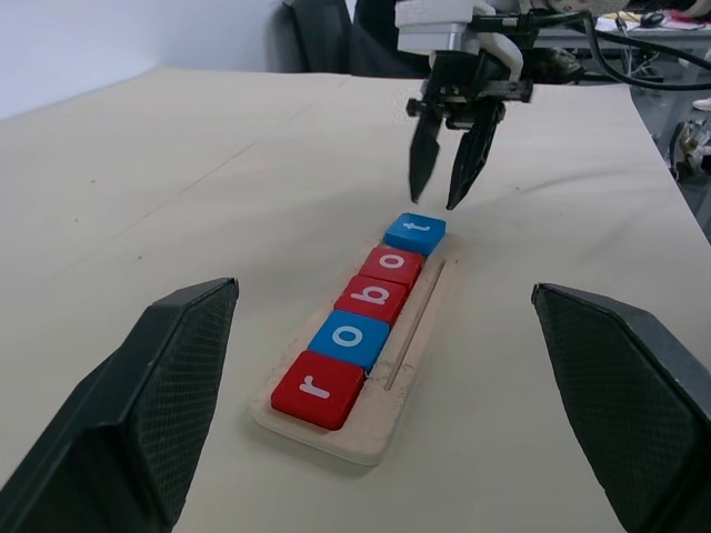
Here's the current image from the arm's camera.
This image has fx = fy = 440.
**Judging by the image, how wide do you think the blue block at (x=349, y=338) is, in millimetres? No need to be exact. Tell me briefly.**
The real width of the blue block at (x=349, y=338) is roughly 30 mm.

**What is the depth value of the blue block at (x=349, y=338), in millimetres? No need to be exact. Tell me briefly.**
The distance from the camera to the blue block at (x=349, y=338) is 205 mm.

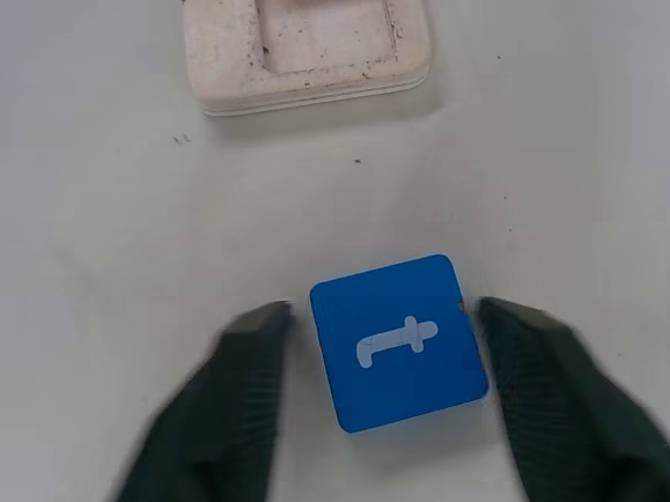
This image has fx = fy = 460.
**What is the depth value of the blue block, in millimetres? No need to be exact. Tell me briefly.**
The distance from the camera to the blue block is 101 mm.

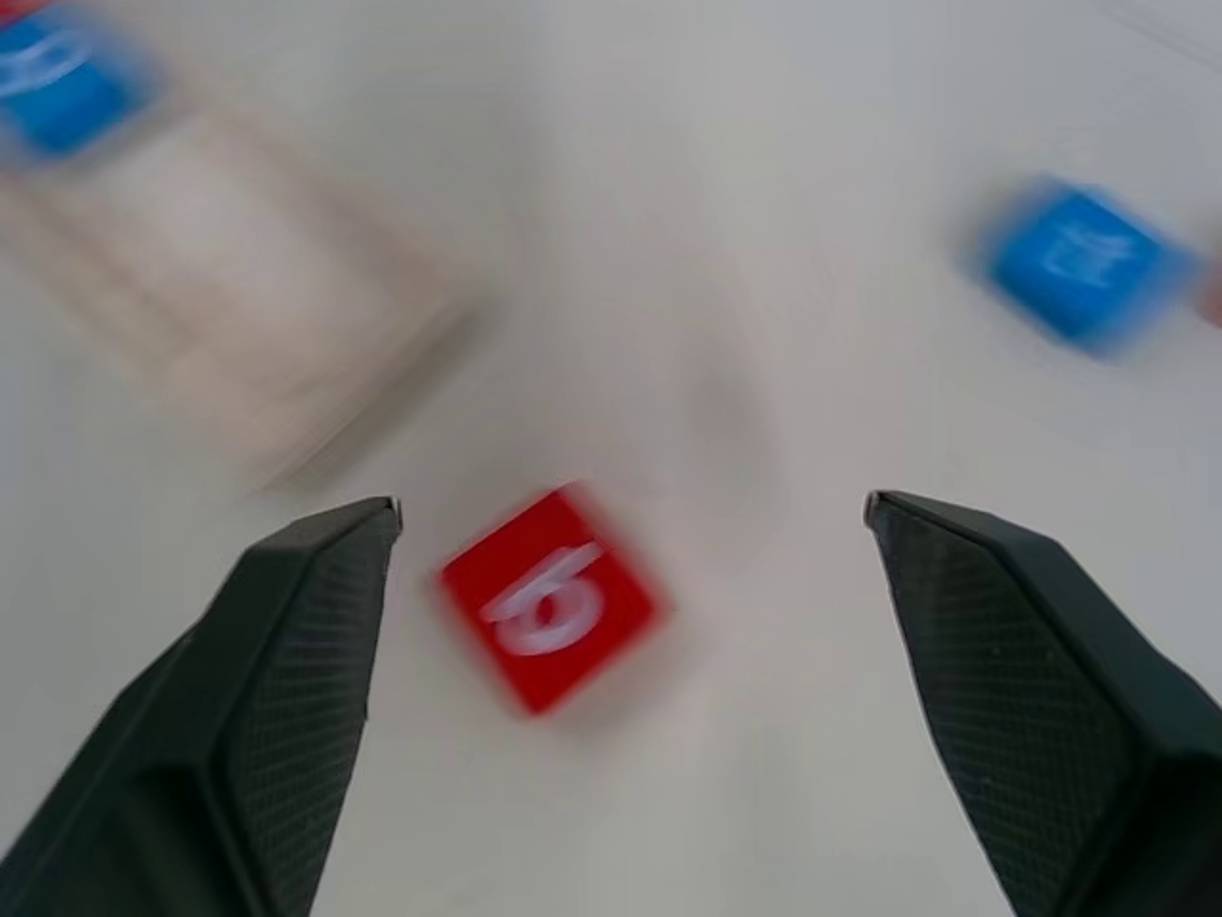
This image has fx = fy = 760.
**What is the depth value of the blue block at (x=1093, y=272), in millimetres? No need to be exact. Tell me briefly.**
The distance from the camera to the blue block at (x=1093, y=272) is 177 mm.

